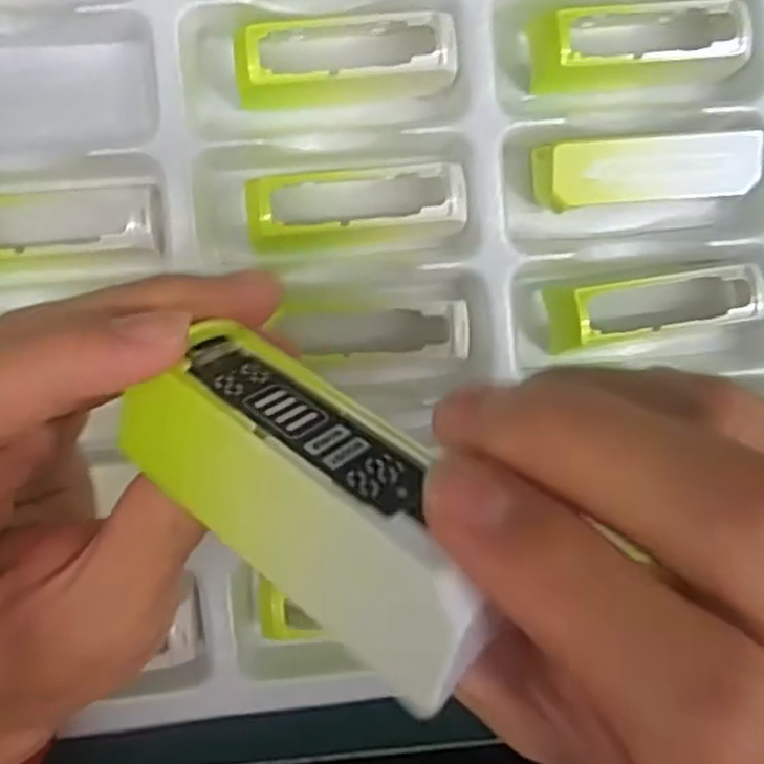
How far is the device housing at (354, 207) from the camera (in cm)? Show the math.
Opposite edges: (245, 214), (465, 200)
Actual span: about 8.1 cm
Span in pixels = sqrt((465 - 245)^2 + (214 - 200)^2) = 220 px
Focal length: about 790 px
Distance from the camera = focal length * actual span / span in pixels = 790 * 8.1 / 220 = 29.1 cm
